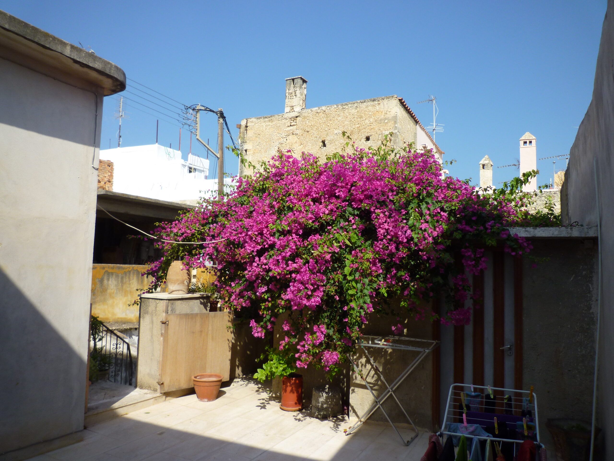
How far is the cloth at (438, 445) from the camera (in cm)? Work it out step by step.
Opposite edges: (430, 434), (441, 453)
Actual size ≈ 11.9 cm
Apparent size = sqrt((441 - 430)^2 + (453 - 434)^2) = 22 px
Focal length ≈ 440 px
Depth = focal length * actual size / apparent size = 440 * 11.9 / 22 = 238.0 cm
